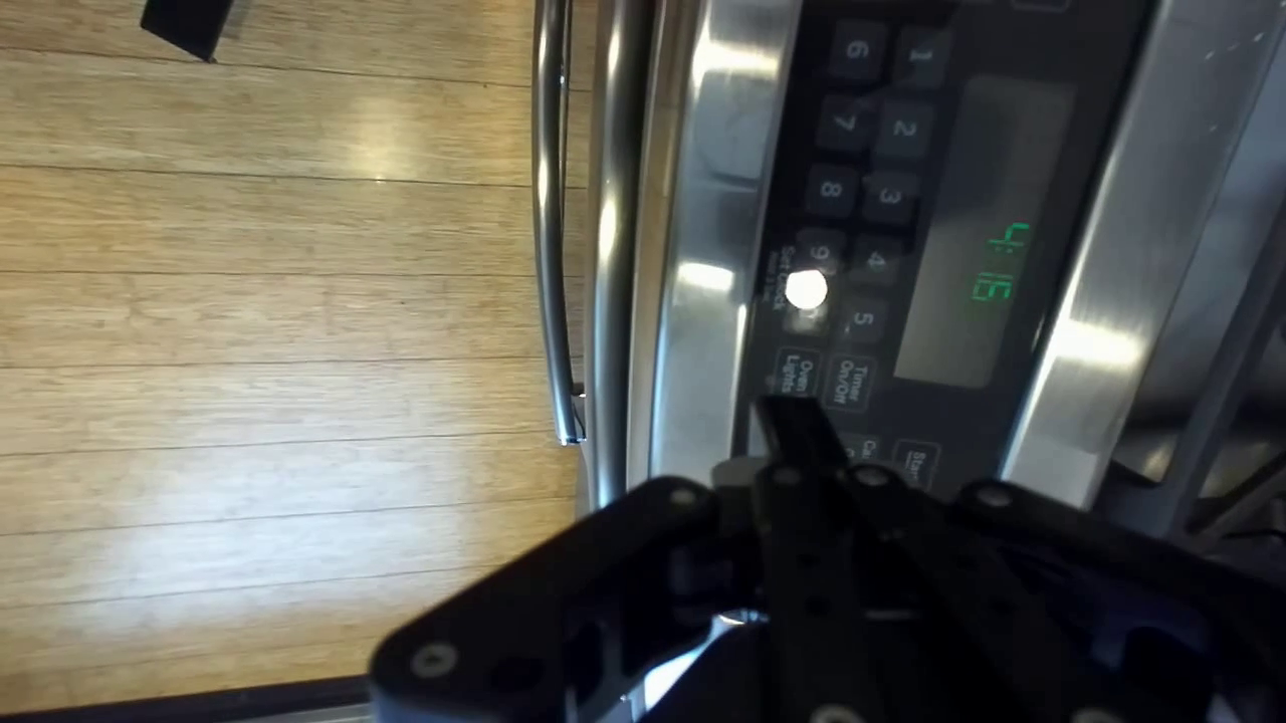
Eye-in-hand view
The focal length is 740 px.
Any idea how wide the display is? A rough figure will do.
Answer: 32 mm
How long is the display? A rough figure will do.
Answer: around 91 mm
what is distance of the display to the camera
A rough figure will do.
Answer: Close to 204 mm.
